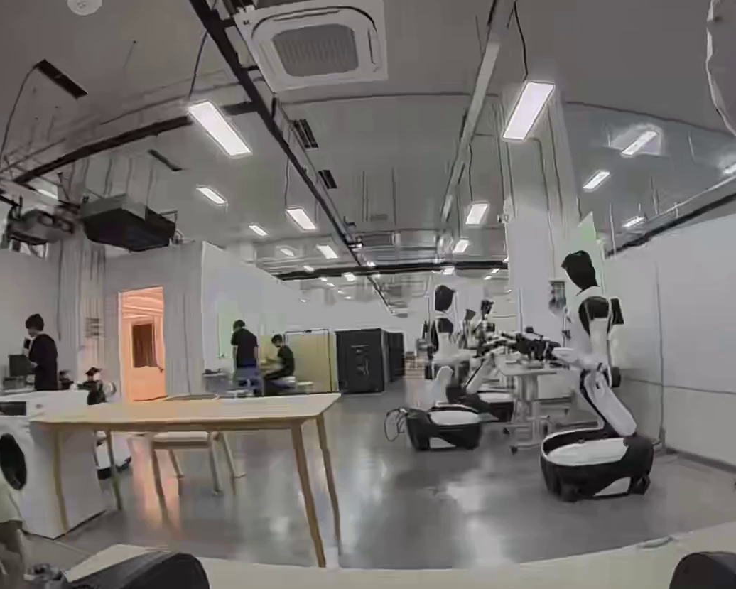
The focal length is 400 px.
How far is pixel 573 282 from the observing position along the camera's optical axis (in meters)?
2.56

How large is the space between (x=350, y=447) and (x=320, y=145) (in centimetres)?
611.0

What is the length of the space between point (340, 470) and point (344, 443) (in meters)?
1.00

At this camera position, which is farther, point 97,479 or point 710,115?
point 710,115

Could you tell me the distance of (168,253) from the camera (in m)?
6.94

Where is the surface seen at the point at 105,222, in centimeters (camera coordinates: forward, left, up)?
(574.3, 427.0, 130.0)

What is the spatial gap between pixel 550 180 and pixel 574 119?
6.227 ft

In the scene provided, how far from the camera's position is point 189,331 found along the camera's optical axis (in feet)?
21.91

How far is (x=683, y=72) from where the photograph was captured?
14.590ft

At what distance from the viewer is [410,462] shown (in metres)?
3.26

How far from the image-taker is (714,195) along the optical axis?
6.33 metres

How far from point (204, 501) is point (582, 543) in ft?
8.14

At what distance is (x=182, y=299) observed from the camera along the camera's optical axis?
6.77 m

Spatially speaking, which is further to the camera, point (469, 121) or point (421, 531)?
point (469, 121)

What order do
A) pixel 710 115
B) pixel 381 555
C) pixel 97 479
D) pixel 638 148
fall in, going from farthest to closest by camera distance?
pixel 638 148 → pixel 710 115 → pixel 97 479 → pixel 381 555

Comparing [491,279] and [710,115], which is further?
[491,279]

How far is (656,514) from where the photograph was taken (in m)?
1.54

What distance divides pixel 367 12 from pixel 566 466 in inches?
127.62

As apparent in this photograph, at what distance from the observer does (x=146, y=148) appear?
7.34 meters

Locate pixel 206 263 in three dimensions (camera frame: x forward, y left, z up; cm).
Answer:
(698.5, 290.3, 60.7)

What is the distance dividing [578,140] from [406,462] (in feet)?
22.52

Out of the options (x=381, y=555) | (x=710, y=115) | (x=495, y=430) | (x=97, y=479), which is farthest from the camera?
(x=710, y=115)

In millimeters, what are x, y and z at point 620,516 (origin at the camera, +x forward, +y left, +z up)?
(1622, -1325, -1168)
